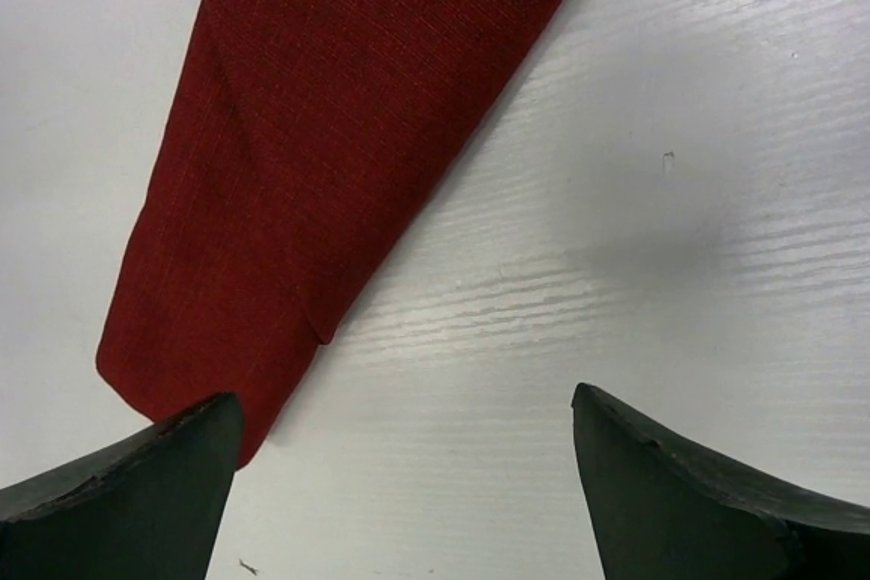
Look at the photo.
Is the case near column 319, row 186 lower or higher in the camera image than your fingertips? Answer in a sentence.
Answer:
The case near column 319, row 186 is higher in the camera image.
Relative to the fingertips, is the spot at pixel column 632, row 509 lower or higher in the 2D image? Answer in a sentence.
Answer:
The spot at pixel column 632, row 509 is lower in the 2D image.
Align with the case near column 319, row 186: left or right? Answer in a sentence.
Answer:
The case near column 319, row 186 is positioned to the gripper's left.
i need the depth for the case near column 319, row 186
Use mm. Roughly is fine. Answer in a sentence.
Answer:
The z-distance from the camera to the case near column 319, row 186 is 183 mm.
